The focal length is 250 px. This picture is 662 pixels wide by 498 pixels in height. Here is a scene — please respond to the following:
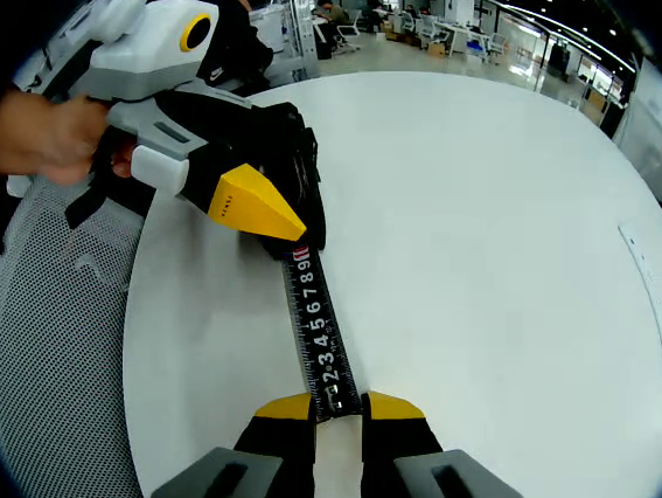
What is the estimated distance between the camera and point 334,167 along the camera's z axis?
0.212 metres

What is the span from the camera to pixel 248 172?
11.9 cm

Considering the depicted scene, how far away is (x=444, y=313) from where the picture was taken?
135 millimetres

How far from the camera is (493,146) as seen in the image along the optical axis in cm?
21.4

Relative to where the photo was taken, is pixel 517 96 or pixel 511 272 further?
pixel 517 96

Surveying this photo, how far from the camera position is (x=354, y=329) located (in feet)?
0.453

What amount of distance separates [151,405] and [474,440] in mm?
220

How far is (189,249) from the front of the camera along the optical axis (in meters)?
0.188

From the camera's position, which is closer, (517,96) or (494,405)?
(494,405)

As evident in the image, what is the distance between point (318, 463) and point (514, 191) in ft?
0.859

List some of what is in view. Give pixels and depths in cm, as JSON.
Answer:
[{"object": "case", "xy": [281, 161], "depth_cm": 13.8}, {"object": "numbered blade", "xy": [316, 341], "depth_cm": 11.5}]

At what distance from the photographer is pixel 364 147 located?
0.729ft

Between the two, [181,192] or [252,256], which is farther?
[252,256]

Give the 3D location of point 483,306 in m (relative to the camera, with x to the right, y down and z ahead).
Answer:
(0.097, 0.035, 0.133)

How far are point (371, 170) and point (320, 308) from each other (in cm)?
13.4

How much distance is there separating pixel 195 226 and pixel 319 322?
0.508 feet

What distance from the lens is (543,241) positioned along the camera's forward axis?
150 mm

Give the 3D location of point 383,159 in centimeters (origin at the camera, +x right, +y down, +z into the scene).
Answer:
(4.7, -8.2, 21.0)
